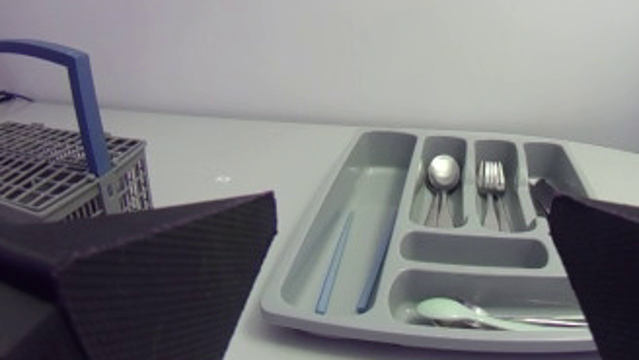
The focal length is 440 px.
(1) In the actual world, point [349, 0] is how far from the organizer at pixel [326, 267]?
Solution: My estimate is 503 mm.
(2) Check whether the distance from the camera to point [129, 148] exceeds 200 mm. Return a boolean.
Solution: true
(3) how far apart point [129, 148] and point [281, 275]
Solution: Somewhere around 167 mm.
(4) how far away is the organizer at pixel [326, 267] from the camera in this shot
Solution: 408 mm.
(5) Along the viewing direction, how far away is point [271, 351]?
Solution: I'd estimate 316 mm.
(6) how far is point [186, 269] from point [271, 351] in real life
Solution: roughly 269 mm
